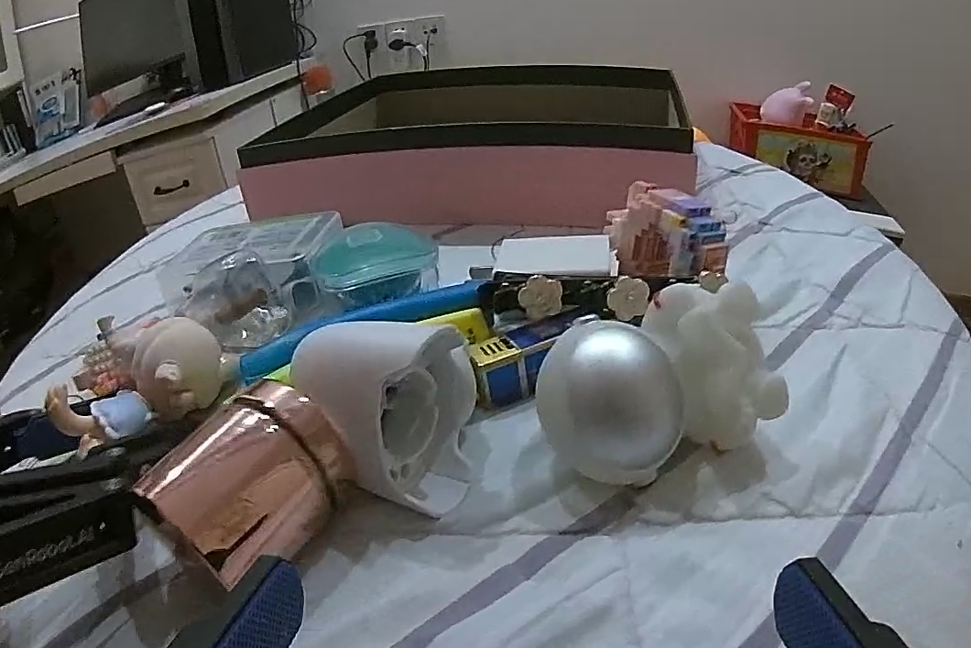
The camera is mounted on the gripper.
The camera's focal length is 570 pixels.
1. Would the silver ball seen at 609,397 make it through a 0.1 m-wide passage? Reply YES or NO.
YES
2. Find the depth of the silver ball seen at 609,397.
14.7 cm
